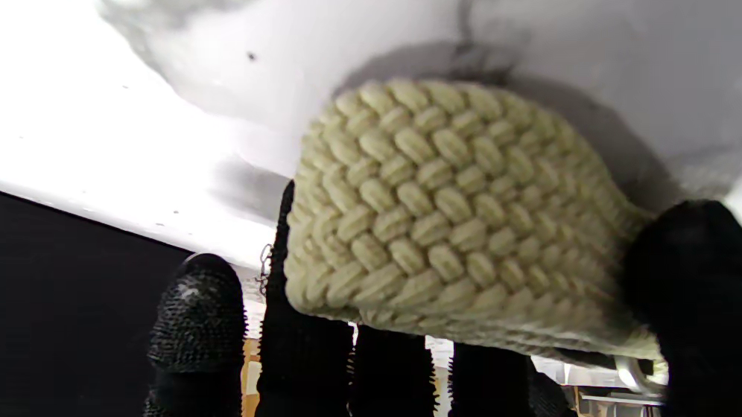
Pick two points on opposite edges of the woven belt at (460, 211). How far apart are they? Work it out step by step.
Actual span ≈ 6.1 cm
Edges: (295, 183), (630, 241)
Span in pixels = √((630 − 295)² + (241 − 183)²) = 340 px
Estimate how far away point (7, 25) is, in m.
0.06
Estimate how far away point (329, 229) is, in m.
0.06
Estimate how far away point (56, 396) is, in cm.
13.3
